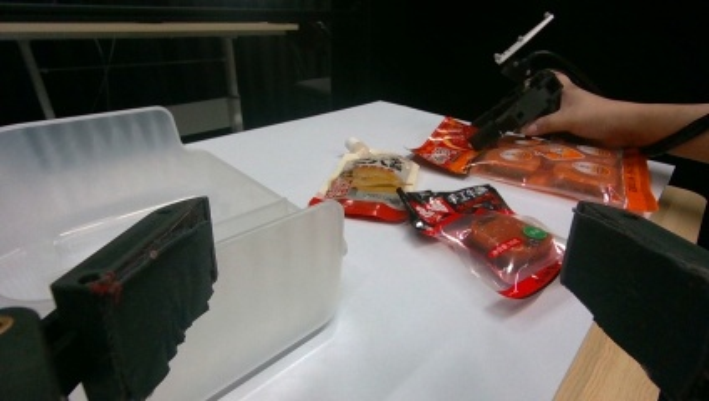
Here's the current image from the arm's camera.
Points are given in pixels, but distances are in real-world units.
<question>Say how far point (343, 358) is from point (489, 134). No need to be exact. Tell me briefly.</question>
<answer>Close to 367 mm.</answer>
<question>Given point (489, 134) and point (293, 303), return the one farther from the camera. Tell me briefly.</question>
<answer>Point (489, 134) is the more distant one.</answer>
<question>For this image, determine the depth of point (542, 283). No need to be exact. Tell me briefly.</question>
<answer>I'd say 232 mm.</answer>
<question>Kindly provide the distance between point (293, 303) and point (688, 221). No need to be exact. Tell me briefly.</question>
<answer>roughly 427 mm</answer>
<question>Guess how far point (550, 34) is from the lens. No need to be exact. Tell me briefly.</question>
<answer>I'd estimate 1006 mm.</answer>
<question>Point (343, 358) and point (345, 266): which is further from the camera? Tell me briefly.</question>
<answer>It's point (345, 266).</answer>
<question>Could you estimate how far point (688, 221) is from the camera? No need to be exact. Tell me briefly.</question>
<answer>The depth is 375 mm.</answer>
